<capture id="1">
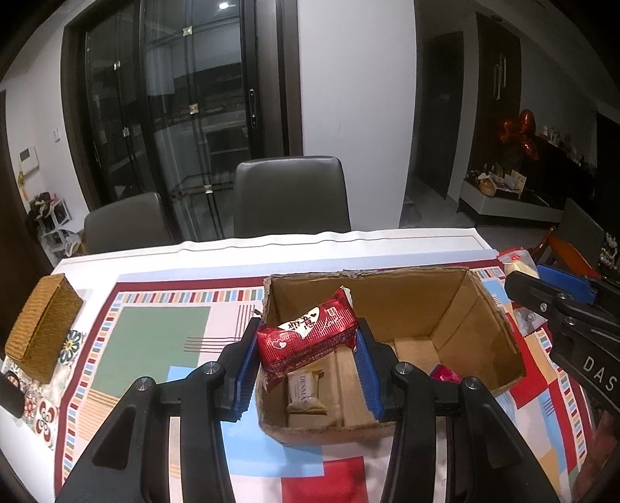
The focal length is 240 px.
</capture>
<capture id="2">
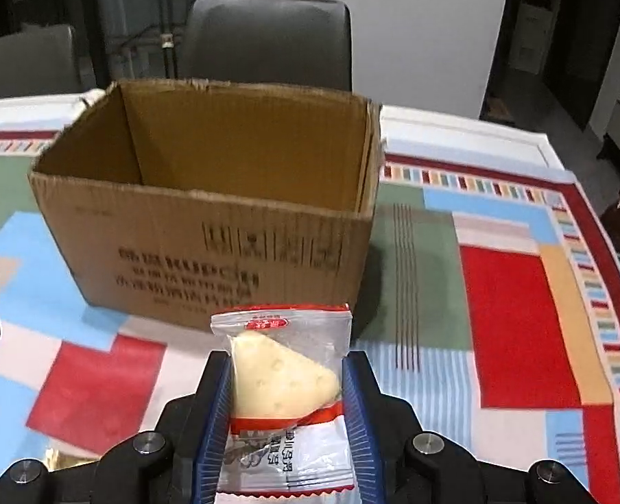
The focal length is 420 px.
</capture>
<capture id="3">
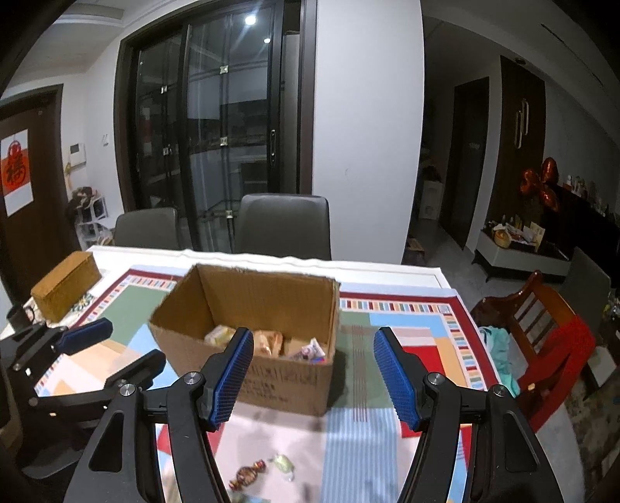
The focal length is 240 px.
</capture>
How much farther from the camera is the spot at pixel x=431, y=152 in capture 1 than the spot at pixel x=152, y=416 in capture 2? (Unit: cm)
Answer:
224.5 cm
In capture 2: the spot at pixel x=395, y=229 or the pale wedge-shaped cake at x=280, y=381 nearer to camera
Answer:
The pale wedge-shaped cake at x=280, y=381
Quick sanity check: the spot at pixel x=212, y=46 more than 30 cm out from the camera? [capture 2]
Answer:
Yes
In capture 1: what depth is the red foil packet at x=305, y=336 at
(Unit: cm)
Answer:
9.8 cm
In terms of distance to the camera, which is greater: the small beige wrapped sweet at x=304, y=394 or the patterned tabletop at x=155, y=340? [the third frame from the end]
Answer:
The patterned tabletop
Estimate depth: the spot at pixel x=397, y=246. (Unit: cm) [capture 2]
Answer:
41.5 cm
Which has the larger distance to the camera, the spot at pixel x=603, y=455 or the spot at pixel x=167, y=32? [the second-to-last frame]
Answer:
The spot at pixel x=167, y=32
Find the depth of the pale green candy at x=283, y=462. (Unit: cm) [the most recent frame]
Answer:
22.7 cm
